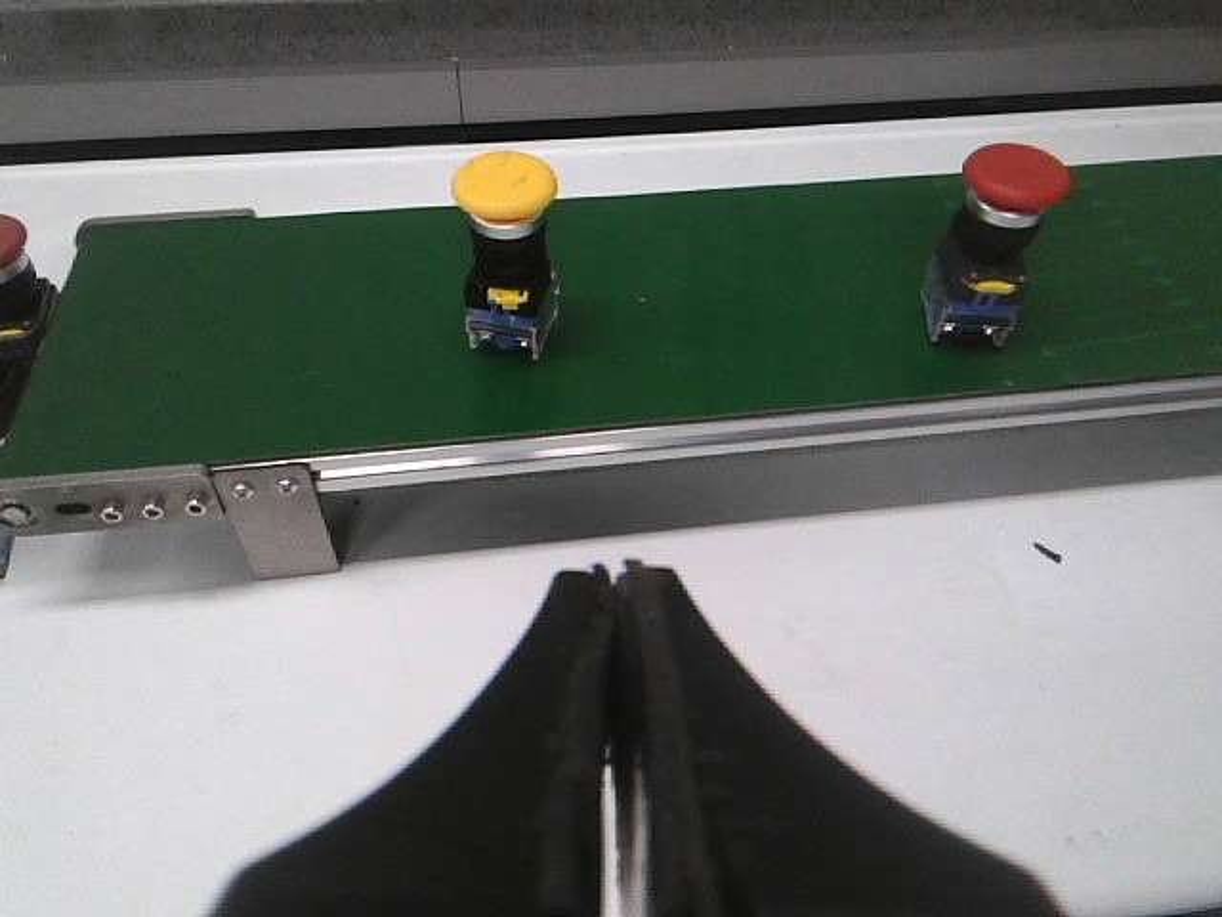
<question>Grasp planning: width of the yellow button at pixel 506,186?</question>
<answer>36 millimeters</answer>
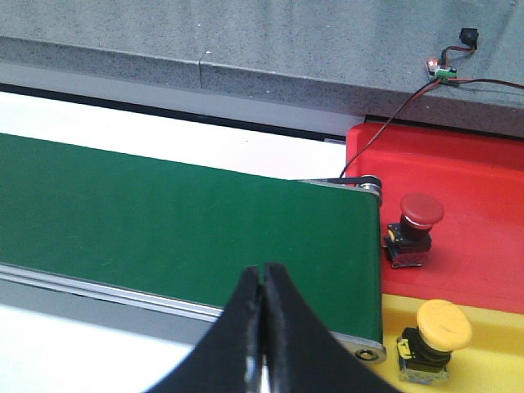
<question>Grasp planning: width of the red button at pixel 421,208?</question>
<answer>37 millimeters</answer>
